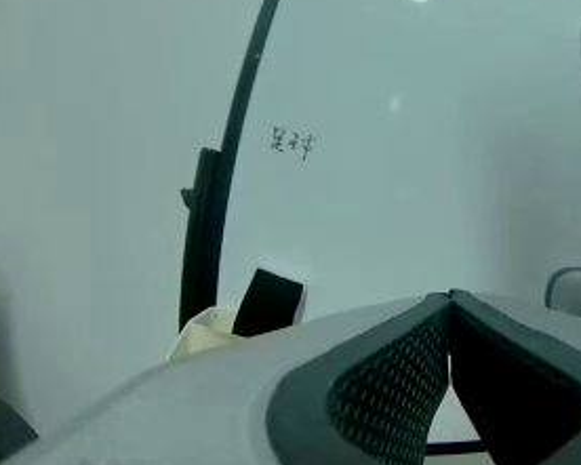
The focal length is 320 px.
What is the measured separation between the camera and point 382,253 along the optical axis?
0.34 m

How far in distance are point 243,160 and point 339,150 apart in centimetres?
10.7

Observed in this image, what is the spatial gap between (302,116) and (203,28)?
6.96 inches

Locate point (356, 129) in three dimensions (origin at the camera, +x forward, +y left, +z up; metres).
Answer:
(0.329, -0.066, 0.109)

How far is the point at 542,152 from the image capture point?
276mm

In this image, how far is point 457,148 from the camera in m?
0.30

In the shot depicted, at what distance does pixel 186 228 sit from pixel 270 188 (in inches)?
4.23

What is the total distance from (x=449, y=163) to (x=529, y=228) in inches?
4.83

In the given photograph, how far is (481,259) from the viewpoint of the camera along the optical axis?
0.31 metres

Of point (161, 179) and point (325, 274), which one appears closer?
point (325, 274)

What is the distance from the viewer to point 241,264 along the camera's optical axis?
1.229ft

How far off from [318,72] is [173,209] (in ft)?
0.74

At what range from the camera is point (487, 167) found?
0.30 meters

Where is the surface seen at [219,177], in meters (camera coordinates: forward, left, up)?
(0.370, 0.078, 0.057)

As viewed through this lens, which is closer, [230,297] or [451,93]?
[451,93]

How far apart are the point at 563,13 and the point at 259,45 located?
1.341 ft

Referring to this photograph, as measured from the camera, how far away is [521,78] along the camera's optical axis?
0.27 metres

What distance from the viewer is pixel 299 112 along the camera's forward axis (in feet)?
1.12

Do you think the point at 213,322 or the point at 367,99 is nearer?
the point at 367,99

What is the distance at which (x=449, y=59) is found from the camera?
0.29 m

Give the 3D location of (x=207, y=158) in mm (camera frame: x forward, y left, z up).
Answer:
(364, 93, 76)
